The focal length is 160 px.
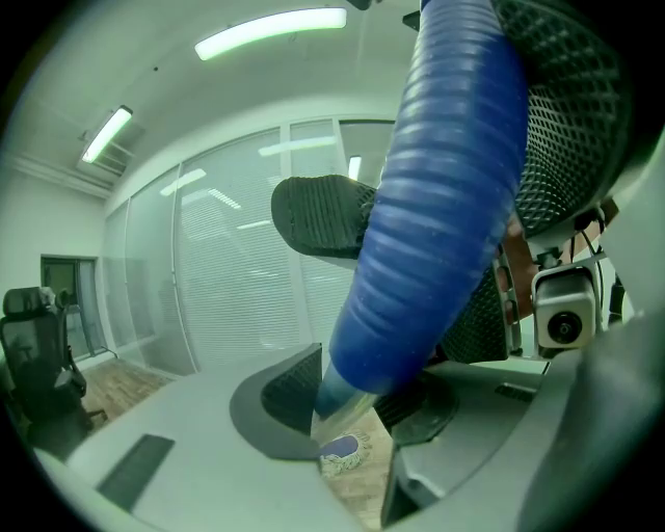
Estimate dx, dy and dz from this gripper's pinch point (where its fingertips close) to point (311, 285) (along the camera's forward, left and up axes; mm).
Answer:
(1026, 192, -100)

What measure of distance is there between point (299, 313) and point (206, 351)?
1071mm

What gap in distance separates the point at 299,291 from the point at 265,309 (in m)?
0.313

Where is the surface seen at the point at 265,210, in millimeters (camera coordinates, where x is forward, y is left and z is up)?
(1134, 555, 426)

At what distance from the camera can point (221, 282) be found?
3.707 feet

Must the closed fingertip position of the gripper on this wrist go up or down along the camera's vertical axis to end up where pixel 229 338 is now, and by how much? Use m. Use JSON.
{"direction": "down", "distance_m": 0.584}

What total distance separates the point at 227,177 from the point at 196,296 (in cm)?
111.5

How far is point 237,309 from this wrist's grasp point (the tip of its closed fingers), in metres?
1.336

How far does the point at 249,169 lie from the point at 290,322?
1.329m

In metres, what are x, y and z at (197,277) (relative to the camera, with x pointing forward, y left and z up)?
(1.127, 1.230, -0.120)

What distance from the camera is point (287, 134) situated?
1137 mm

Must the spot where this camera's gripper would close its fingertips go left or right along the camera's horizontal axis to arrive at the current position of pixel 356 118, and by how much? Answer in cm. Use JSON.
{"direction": "right", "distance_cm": 18.6}

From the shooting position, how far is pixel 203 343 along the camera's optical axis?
1.123 m

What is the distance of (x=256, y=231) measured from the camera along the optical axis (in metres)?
1.132

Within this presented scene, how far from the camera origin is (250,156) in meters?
1.141

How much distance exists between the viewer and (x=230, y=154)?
1.142m

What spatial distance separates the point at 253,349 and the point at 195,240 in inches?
42.94

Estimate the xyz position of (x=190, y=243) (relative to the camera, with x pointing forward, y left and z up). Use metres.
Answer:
(1.127, 1.335, 0.191)

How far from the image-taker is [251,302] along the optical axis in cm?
112.5

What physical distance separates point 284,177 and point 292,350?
1389 millimetres

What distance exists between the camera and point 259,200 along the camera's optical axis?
3.723ft

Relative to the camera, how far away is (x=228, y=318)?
1.126 meters
